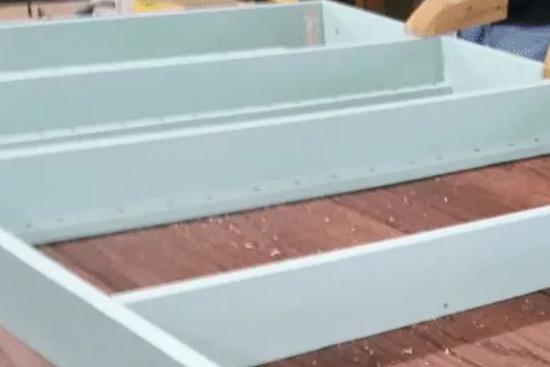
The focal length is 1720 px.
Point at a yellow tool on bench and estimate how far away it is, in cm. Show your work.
Location: (121, 4)
Opposite edges: (78, 7), (181, 6)
Span in the image = sqrt((181 - 78)^2 + (7 - 6)^2) = 103 px
Physical span ≈ 21.2 cm
Depth = focal length * physical span / span in the image = 1720 * 21.2 / 103 = 354.0 cm
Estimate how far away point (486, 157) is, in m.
2.666
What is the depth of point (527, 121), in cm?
272.3
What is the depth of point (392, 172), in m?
2.599
